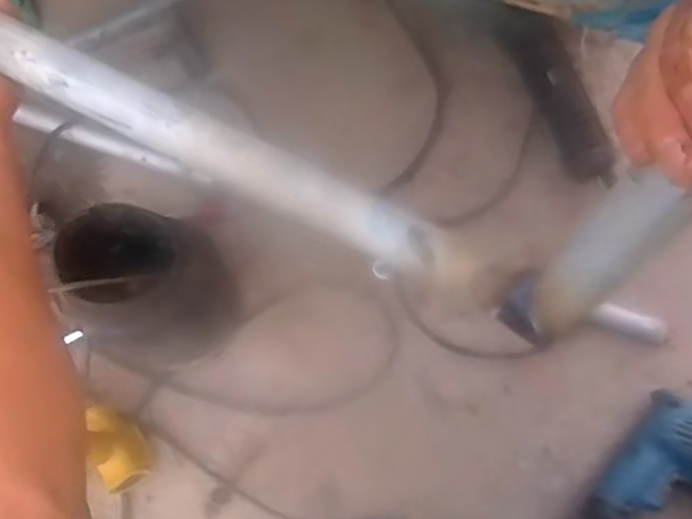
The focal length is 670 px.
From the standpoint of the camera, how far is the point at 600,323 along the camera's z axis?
27.63 inches

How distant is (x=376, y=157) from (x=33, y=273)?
47.0 cm

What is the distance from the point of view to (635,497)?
62.2 cm

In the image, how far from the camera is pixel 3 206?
0.37 m

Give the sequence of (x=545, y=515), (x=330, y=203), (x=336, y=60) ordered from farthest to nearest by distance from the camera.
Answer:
1. (x=336, y=60)
2. (x=545, y=515)
3. (x=330, y=203)

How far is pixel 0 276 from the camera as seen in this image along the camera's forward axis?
1.107 feet

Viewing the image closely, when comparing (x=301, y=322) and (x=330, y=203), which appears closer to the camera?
(x=330, y=203)

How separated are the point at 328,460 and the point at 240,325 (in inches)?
6.66

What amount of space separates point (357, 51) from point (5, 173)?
521 millimetres

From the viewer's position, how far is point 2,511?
0.904ft

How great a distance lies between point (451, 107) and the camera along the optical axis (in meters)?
0.77

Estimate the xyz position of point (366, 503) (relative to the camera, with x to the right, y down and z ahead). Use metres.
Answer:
(0.022, 0.254, 0.680)

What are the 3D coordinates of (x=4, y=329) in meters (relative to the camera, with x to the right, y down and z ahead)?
(-0.158, 0.033, 0.319)

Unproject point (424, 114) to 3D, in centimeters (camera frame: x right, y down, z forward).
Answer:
(9.2, -16.7, 77.8)

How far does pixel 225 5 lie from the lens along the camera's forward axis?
86.1 centimetres

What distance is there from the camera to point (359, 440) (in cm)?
69.6

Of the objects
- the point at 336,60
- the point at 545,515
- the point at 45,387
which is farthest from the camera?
the point at 336,60

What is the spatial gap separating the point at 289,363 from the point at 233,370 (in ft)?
0.19

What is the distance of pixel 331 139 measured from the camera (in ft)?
2.60

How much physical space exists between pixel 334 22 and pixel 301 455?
51.6 centimetres

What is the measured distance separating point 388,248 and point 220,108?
52.5 centimetres

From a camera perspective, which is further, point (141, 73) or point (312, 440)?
point (141, 73)
